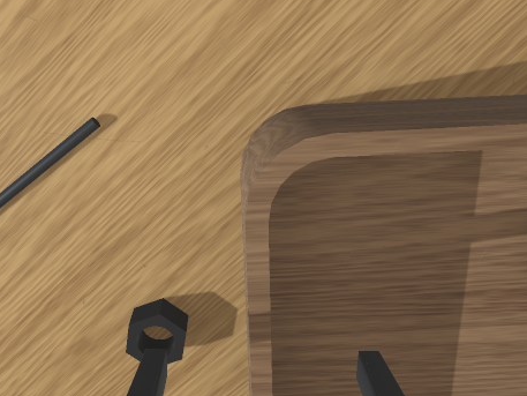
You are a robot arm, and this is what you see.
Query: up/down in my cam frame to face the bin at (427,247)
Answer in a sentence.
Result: In the wrist camera image, pointing straight at the bin at (427,247) requires the gripper to move up.
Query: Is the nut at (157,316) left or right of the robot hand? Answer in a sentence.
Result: The side of the gripper that the nut at (157,316) is on is the left.
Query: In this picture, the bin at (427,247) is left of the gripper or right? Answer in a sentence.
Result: To center on the bin at (427,247), the arm must translate right.
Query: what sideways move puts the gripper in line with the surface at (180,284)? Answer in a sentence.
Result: To be in line with the surface at (180,284), the fingertips should slide 34 millimeters to the left.
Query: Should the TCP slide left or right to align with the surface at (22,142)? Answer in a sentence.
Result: Relative to the gripper, the surface at (22,142) is on the left.
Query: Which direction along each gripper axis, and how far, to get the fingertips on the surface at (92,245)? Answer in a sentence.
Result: Reaching the surface at (92,245) means the fingers travel 72 millimeters to the left, 16 millimeters up and 62 millimeters forward.
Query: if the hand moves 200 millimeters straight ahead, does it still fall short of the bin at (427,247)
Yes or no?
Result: No
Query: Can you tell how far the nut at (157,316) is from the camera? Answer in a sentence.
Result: From the lens, the nut at (157,316) is about 214 millimeters away.
